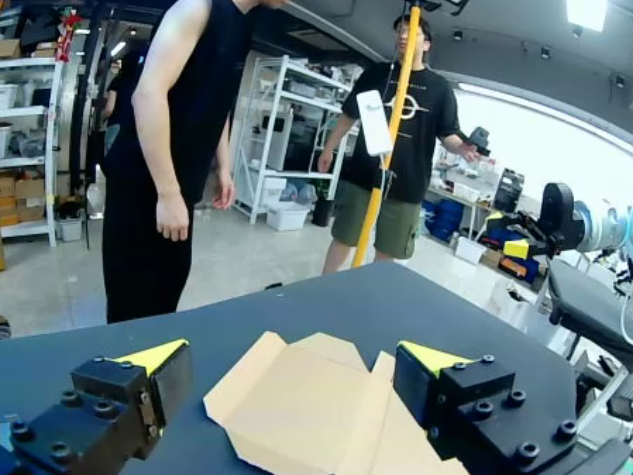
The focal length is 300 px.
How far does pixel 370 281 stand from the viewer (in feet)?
2.399

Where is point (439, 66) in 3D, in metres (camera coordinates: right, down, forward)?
(2.101, -2.833, 4.092)

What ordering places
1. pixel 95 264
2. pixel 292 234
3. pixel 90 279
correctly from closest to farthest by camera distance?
pixel 90 279
pixel 95 264
pixel 292 234

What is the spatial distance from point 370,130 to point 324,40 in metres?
4.198

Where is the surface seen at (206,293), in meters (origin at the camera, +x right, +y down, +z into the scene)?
(-0.694, 0.359, 1.776)

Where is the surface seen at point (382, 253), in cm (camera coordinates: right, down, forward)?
(31.1, 7.2, 137.1)

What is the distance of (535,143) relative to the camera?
3518 mm

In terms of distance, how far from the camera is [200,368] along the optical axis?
0.351 meters

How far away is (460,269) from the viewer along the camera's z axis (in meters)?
3.298

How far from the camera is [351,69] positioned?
348.8cm

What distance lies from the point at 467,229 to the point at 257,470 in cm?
462.9

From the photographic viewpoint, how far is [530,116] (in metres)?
3.498

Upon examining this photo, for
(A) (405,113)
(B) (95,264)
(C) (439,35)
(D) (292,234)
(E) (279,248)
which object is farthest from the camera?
(C) (439,35)

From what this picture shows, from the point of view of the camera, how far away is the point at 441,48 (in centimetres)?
397.1

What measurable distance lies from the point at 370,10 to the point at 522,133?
291.0 centimetres

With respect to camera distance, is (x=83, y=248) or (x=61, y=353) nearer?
(x=61, y=353)

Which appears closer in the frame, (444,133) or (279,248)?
(444,133)

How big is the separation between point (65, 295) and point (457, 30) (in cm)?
574.2

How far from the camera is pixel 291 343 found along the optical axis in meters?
0.452

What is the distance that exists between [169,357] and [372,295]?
0.612 m

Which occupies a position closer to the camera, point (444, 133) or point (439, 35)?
point (444, 133)

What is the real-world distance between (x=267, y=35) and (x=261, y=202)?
2841mm

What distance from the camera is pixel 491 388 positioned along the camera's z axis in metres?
0.067
